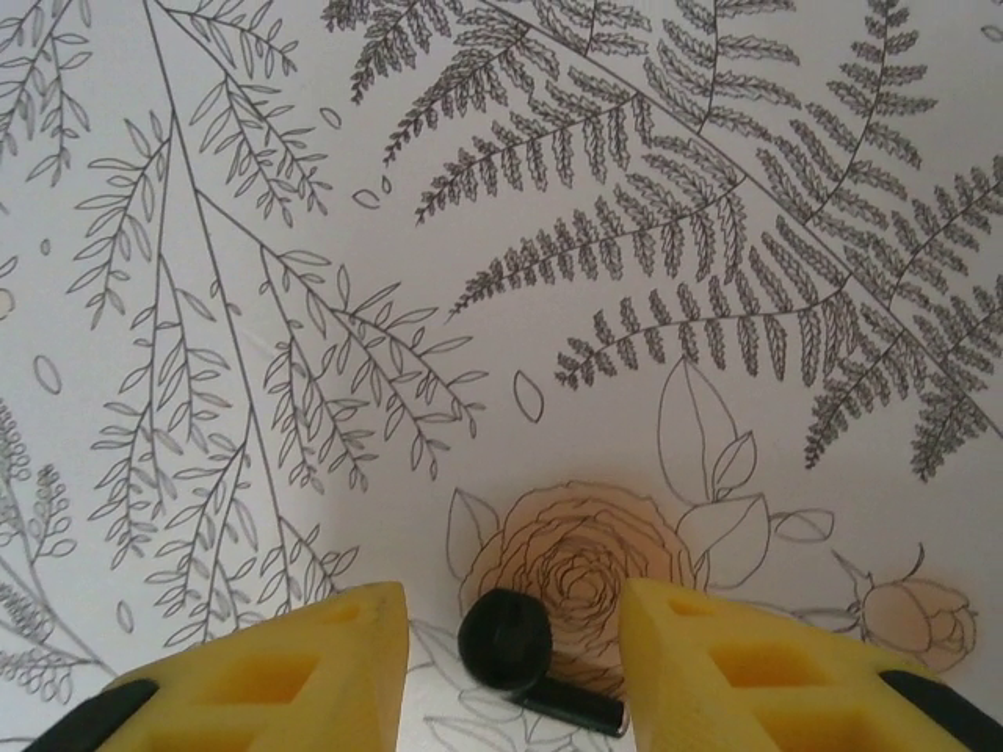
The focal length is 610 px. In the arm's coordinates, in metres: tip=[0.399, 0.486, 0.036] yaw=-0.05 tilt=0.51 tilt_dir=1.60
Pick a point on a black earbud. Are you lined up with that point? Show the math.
Black earbud: pixel (506, 641)
Going straight down, the gripper lands at: (515, 589)
Offset right in the image: about -0.001 m
Offset up in the image: about -0.008 m
Image right, in the arm's axes = (cos(yaw), sin(yaw)) = (cos(-0.05), sin(-0.05)) = (0.999, -0.050)
Image up, in the arm's axes = (-sin(yaw), cos(yaw)) = (0.050, 0.999)
Move = offset right * image right + offset up * image up = -0.001 * (0.999, -0.050) + (-0.008) * (0.050, 0.999) = (-0.001, -0.008) m
New position = tip + move = (0.399, 0.486) + (-0.001, -0.008) = (0.398, 0.478) m
Distance to move = sqrt((-0.001)^2 + (-0.008)^2) = 0.008 m
Lined up (within 0.02 m)? 0.008 < 0.02, so yes
